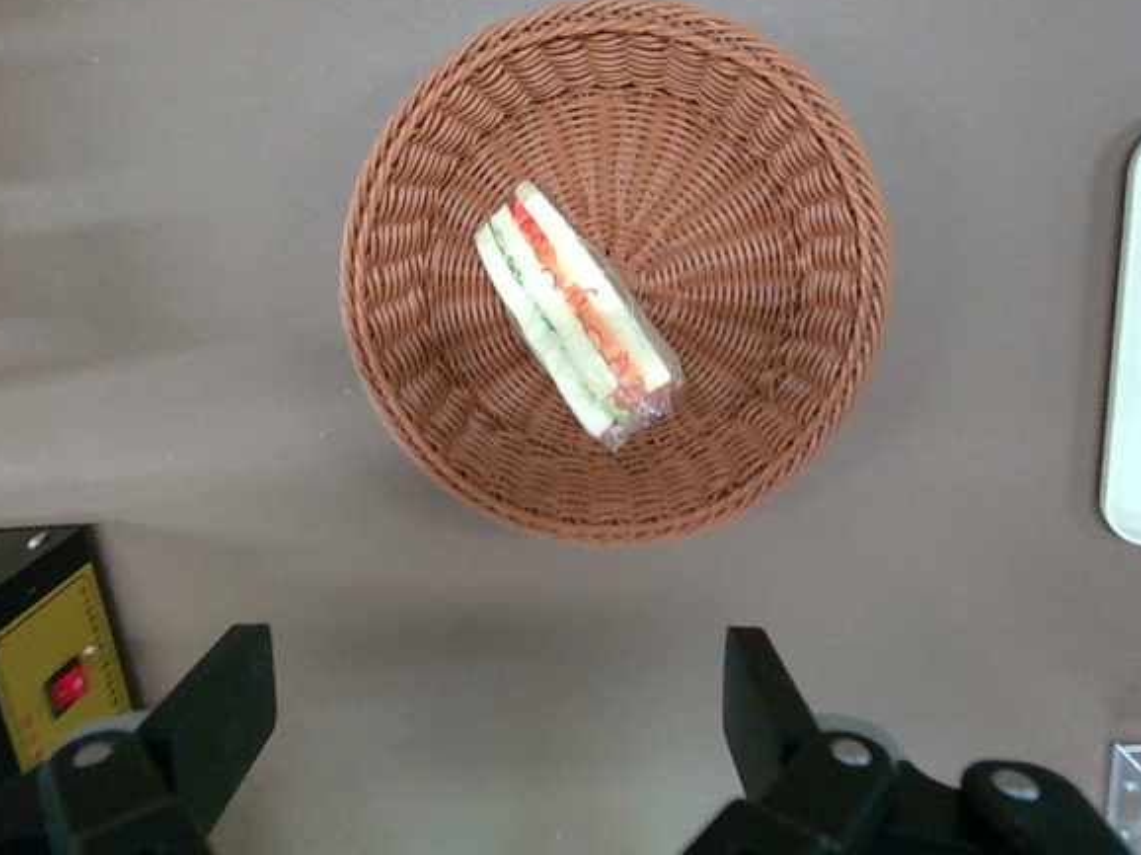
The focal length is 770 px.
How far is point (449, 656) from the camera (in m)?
0.54
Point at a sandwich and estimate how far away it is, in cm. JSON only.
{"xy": [577, 314], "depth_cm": 36.7}
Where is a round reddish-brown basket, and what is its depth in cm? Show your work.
Location: (421, 164)
Endpoints: (420, 466), (811, 75)
Size in the image = sqrt((811 - 420)^2 + (466 - 75)^2) = 553 px
Actual size ≈ 29.2 cm
Distance from the camera = focal length * actual size / size in the image = 770 * 29.2 / 553 = 40.7 cm
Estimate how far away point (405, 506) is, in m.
0.51
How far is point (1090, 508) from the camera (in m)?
0.49
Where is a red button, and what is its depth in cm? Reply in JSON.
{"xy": [70, 688], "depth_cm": 48.6}
